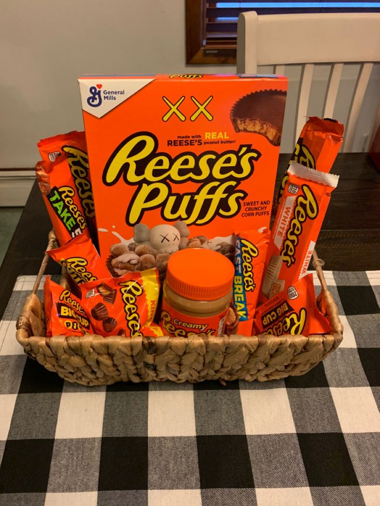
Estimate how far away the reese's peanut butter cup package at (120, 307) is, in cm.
53.2
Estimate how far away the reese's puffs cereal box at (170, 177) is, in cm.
52.6
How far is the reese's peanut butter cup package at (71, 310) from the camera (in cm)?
49.0
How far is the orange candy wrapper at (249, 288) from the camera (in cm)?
57.3
